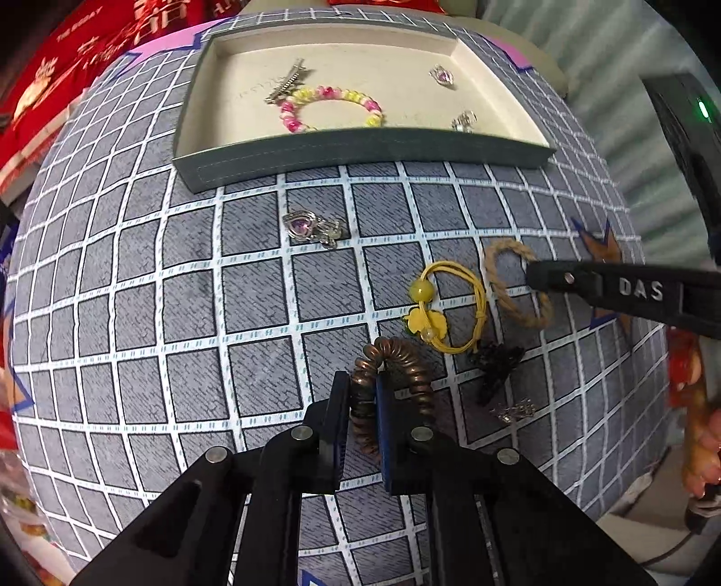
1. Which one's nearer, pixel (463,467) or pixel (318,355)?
pixel (463,467)
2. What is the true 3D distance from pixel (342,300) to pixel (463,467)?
102 mm
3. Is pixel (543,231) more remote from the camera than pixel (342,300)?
yes
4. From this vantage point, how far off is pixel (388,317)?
147 mm
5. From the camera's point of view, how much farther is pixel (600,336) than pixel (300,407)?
48 mm
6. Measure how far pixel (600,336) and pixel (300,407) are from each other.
245 mm
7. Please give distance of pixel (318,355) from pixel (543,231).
194 mm
